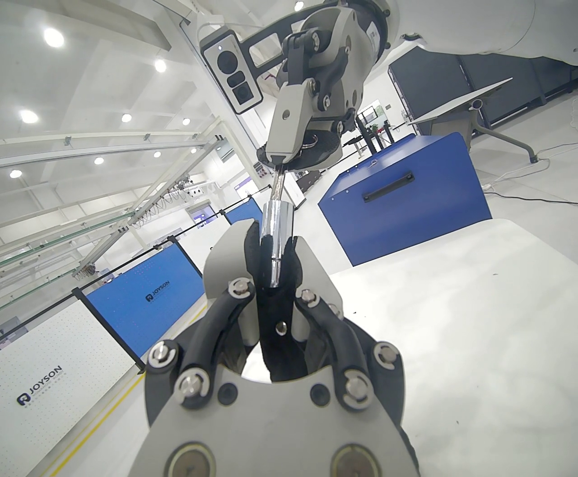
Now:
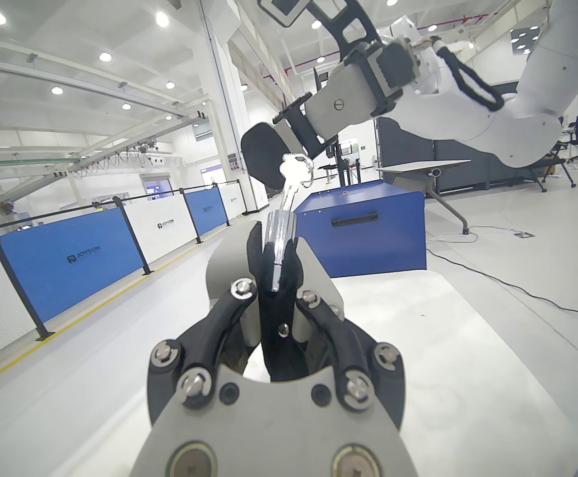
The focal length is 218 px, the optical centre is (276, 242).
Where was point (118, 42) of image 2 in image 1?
[132, 101]
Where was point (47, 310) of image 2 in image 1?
[141, 347]
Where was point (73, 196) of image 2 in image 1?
[138, 244]
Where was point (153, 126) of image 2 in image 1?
[183, 163]
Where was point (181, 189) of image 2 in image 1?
[221, 211]
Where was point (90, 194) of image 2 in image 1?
[151, 238]
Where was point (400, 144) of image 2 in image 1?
[427, 87]
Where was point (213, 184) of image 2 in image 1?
[248, 196]
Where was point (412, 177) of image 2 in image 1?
[451, 119]
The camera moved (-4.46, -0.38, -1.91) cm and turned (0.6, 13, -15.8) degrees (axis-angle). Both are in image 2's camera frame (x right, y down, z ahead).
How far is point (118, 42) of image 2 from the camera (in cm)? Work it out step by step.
Match in image 1: (132, 101)
Lens distortion: too large to triangulate
Depth ≈ 341.4 cm
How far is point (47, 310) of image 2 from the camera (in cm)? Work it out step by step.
Match in image 1: (141, 347)
Lens distortion: too large to triangulate
Depth ≈ 237.8 cm
